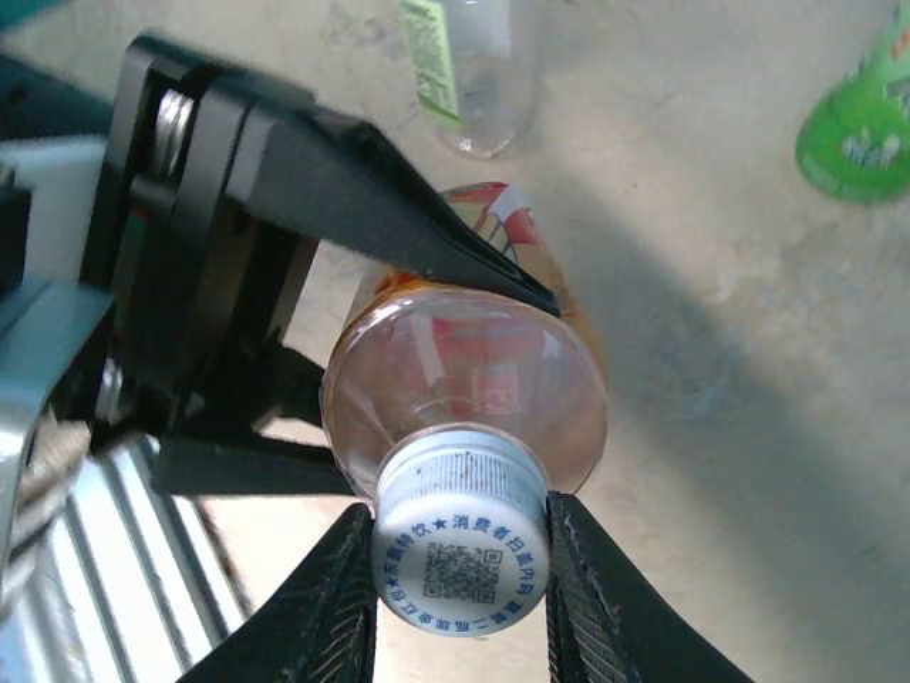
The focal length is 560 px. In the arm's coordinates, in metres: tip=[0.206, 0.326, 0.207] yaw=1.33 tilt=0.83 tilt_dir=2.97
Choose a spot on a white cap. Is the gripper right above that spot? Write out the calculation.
White cap: at (447, 530)
Spot straight below the gripper: (497, 535)
Offset right in the picture: about -0.001 m
Offset up in the picture: about -0.001 m
Picture right, in the arm's axes = (cos(yaw), sin(yaw)) = (cos(1.33), sin(1.33)) = (0.238, 0.971)
Picture up, in the arm's axes = (-sin(yaw), cos(yaw)) = (-0.971, 0.238)
Move = offset right * picture right + offset up * picture up = -0.001 * (0.238, 0.971) + (-0.001) * (-0.971, 0.238) = (0.001, -0.001) m
New position = tip + move = (0.206, 0.326) + (0.001, -0.001) = (0.207, 0.325) m
Distance to move = sqrt(0.001^2 + (-0.001)^2) = 0.001 m
Lined up (within 0.02 m)? 0.001 < 0.02, so yes
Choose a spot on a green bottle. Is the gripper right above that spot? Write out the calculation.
Green bottle: at (855, 138)
Spot straight below the gripper: (497, 535)
Offset right in the picture: about 0.190 m
Offset up in the picture: about 0.191 m
Picture right, in the arm's axes = (cos(yaw), sin(yaw)) = (cos(1.33), sin(1.33)) = (0.238, 0.971)
Picture up, in the arm's axes = (-sin(yaw), cos(yaw)) = (-0.971, 0.238)
Move = offset right * picture right + offset up * picture up = 0.190 * (0.238, 0.971) + 0.191 * (-0.971, 0.238) = (-0.140, 0.230) m
New position = tip + move = (0.206, 0.326) + (-0.140, 0.230) = (0.066, 0.556) m
Distance to move = sqrt((-0.140)^2 + 0.230^2) = 0.269 m
Lined up (within 0.02 m)? 0.269 >= 0.02, so no
